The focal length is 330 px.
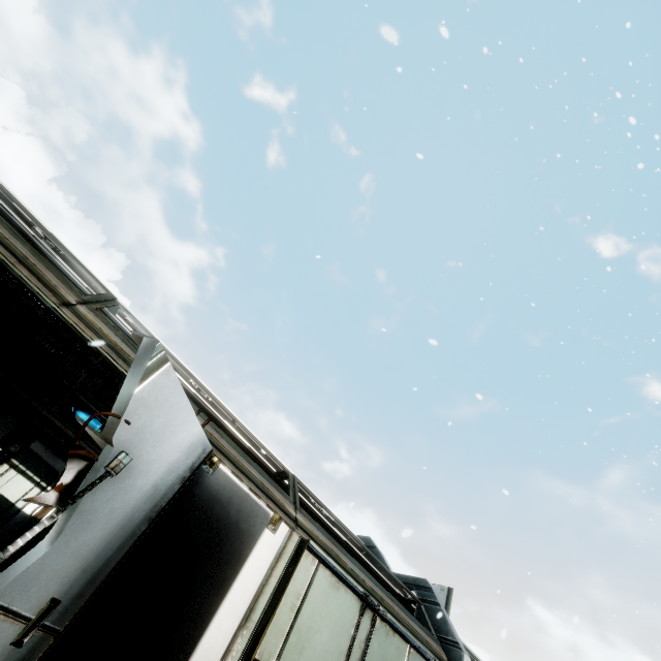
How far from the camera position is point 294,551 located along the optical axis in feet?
12.3

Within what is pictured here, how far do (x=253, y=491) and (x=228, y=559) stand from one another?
0.71 m

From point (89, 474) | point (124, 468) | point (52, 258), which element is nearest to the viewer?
point (89, 474)

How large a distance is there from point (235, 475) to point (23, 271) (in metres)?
2.95

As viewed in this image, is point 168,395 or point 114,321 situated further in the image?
point 114,321

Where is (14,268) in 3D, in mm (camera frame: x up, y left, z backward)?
(574, 2899, -3037)

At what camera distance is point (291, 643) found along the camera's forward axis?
325 cm

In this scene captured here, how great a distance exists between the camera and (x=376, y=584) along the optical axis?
4.88 meters

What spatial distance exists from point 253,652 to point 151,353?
2.93 meters

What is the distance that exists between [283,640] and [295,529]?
3.34ft

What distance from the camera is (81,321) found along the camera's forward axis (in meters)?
3.39

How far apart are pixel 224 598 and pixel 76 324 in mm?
3027

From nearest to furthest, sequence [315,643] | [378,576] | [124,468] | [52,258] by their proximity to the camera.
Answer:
[124,468]
[315,643]
[52,258]
[378,576]

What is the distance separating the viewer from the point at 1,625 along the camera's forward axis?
200cm

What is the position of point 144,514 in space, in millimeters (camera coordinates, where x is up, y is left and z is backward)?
(-1569, 1586, -2812)

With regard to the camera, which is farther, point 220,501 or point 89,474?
point 220,501

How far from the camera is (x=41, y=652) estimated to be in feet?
7.41

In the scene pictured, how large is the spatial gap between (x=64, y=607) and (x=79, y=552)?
40 cm

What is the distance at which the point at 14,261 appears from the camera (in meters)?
3.19

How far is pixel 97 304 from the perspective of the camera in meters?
3.91

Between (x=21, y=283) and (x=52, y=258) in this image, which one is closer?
(x=52, y=258)

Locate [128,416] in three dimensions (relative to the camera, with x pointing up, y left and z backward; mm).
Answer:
(-646, 1512, -2475)

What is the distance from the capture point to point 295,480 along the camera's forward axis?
510 cm
